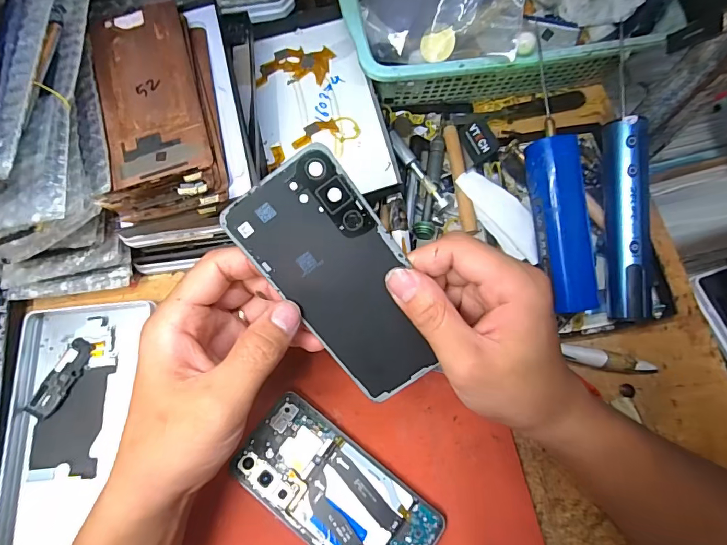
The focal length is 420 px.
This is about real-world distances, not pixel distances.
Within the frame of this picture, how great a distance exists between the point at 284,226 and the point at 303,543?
220 millimetres

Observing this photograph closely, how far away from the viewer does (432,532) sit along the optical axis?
28.4cm

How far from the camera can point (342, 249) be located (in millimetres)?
225

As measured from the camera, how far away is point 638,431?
23.7cm

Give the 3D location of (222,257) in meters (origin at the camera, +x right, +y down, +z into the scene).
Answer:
(-0.076, -0.008, 0.224)

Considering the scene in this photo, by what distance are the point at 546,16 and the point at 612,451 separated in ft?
1.21

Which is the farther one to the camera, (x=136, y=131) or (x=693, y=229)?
(x=693, y=229)

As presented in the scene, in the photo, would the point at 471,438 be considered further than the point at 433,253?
Yes

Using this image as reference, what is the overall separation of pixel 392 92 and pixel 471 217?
0.421 ft

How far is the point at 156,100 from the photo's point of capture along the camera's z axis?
11.67 inches

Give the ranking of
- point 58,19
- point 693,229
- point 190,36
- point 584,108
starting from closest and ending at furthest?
point 58,19 < point 190,36 < point 584,108 < point 693,229

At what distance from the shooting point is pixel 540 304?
0.698 ft

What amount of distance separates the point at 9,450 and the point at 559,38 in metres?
0.55

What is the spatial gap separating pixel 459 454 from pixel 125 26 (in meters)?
0.40

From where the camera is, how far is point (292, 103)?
351 millimetres

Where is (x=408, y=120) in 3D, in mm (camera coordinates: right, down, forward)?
(41, -139, 380)

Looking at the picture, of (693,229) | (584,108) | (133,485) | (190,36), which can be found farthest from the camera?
(693,229)

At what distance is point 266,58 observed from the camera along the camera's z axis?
1.183 ft

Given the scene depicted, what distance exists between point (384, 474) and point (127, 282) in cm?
24.5

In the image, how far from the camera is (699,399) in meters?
0.32

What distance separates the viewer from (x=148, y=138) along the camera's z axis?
0.29 metres

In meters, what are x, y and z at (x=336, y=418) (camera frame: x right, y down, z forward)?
(-0.020, 0.109, 0.312)
